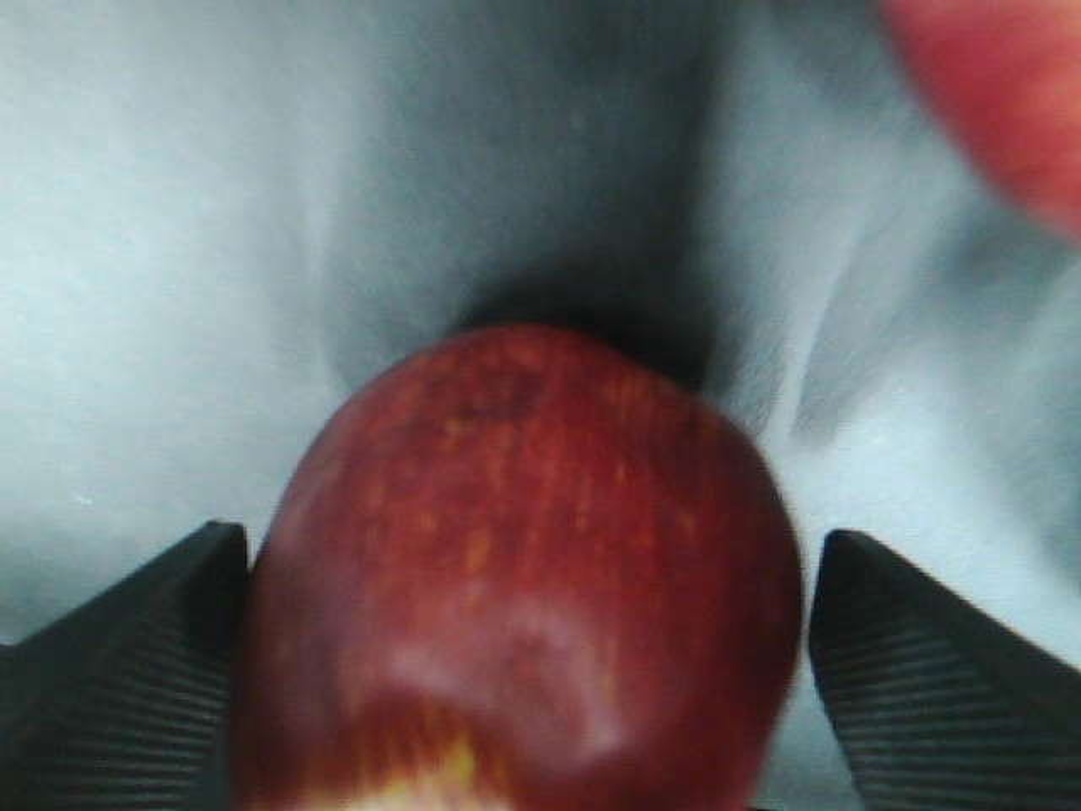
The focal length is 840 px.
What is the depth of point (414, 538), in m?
0.090
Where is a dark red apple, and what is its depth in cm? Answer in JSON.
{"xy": [527, 600], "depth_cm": 8.6}
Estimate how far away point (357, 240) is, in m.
0.136
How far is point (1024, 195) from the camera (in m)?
0.079
